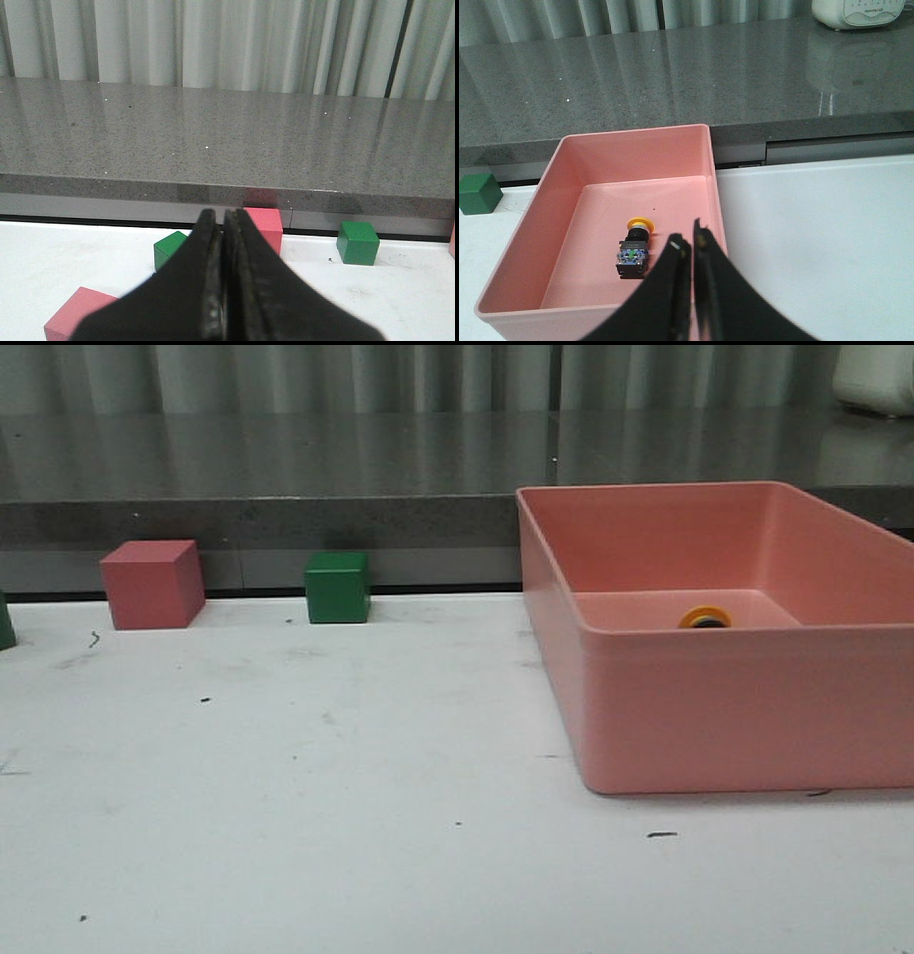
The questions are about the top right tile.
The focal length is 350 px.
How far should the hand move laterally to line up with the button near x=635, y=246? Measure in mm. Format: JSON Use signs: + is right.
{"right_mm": -68}
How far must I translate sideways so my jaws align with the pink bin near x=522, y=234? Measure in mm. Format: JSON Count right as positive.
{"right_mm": -193}
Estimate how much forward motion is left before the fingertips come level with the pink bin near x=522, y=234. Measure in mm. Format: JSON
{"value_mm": 255}
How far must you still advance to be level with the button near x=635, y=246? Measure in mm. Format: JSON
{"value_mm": 289}
